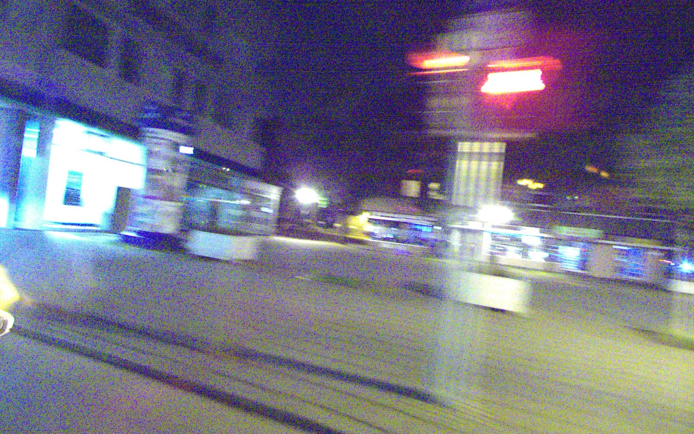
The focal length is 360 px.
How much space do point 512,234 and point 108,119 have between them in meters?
27.5

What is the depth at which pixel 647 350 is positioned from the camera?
5771 millimetres

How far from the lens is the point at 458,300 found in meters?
7.68

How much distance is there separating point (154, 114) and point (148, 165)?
1425 mm

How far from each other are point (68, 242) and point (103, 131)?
4344 mm

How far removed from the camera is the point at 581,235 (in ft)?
86.9

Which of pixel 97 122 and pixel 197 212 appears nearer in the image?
pixel 97 122

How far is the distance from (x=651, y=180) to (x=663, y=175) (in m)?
0.18

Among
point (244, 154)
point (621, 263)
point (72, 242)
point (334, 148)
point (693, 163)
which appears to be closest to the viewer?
point (693, 163)

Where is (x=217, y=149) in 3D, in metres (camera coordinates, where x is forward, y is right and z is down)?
(17.56, -6.46, -3.67)

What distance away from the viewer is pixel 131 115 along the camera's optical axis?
1309 cm

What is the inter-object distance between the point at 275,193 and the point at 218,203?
5170 mm

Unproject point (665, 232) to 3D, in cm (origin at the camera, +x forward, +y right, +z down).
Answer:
(2487, 2212, 38)

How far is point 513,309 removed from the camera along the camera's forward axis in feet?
24.0

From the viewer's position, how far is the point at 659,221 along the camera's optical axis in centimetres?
2507

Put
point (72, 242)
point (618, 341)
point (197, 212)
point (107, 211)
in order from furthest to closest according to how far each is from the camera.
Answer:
point (197, 212), point (107, 211), point (72, 242), point (618, 341)

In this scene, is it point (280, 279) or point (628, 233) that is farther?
point (628, 233)

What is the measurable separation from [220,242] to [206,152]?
8.52 meters

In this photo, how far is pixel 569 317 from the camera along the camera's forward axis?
7992mm

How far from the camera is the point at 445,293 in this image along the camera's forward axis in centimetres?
919

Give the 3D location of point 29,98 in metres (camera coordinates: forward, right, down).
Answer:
(9.92, -8.87, -3.42)

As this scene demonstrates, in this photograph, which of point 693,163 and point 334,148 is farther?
point 334,148

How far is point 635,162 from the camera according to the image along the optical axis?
7077mm
